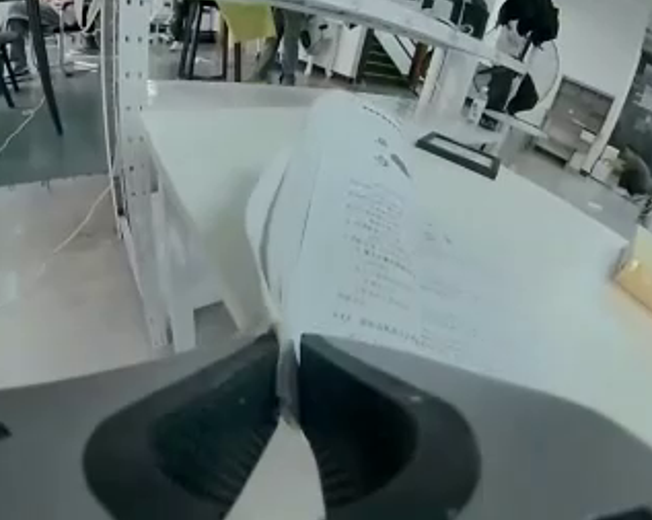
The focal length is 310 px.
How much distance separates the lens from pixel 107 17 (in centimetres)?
60.1

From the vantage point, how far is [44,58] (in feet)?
2.830

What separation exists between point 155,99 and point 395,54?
15.467 feet

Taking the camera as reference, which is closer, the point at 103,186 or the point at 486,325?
the point at 486,325

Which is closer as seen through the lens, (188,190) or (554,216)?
(188,190)

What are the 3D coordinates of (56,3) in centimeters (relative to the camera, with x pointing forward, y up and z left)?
(127.8, 182.1, 202.5)

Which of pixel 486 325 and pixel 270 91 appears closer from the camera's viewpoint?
pixel 486 325

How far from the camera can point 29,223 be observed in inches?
36.10

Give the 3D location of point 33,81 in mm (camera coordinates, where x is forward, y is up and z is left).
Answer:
(1482, 1241, 2228)

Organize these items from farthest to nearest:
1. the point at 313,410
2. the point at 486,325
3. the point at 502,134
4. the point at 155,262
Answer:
the point at 502,134 > the point at 155,262 > the point at 486,325 > the point at 313,410

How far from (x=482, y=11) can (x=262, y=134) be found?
1.375m

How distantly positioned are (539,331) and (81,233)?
4.799 ft

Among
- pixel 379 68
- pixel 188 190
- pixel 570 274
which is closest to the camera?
pixel 188 190

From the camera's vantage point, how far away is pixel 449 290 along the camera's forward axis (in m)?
0.239

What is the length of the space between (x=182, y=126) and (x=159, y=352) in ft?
2.558

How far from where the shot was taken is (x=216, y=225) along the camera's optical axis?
24.1 cm

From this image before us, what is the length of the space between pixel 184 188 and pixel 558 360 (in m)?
0.352

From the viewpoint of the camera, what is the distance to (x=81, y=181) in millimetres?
960

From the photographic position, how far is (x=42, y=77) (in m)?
0.908

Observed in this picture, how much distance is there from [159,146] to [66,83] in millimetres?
2534

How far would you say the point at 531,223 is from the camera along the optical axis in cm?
39.3

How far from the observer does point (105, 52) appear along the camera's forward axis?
676mm

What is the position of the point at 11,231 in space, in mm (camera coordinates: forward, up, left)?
(882, 39, 1237)
